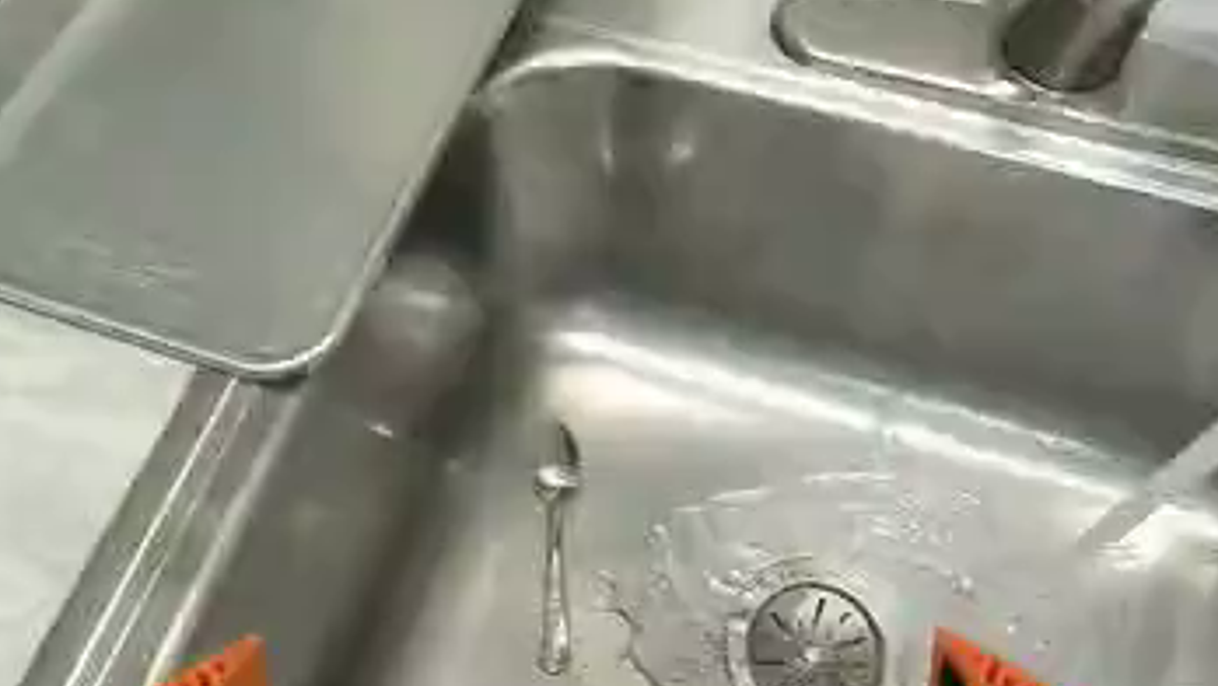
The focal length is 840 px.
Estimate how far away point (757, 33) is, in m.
0.412
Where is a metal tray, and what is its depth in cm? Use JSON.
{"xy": [176, 148], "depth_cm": 38.8}
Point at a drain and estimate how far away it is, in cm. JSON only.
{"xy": [813, 666], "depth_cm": 51.3}
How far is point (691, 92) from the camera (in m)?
0.412
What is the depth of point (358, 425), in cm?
39.9
